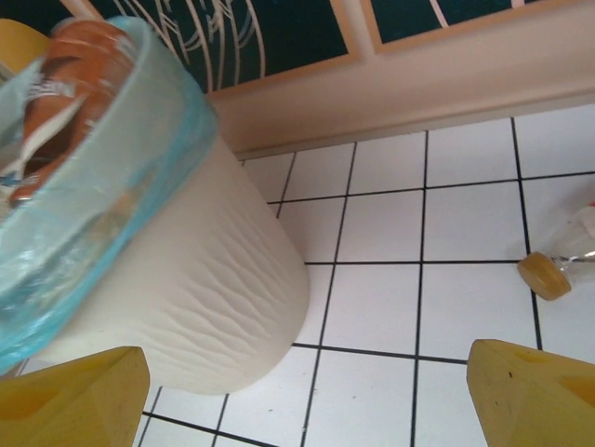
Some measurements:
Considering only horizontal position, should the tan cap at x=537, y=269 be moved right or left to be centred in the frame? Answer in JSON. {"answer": "left"}
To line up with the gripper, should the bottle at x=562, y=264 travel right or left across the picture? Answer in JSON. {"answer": "left"}
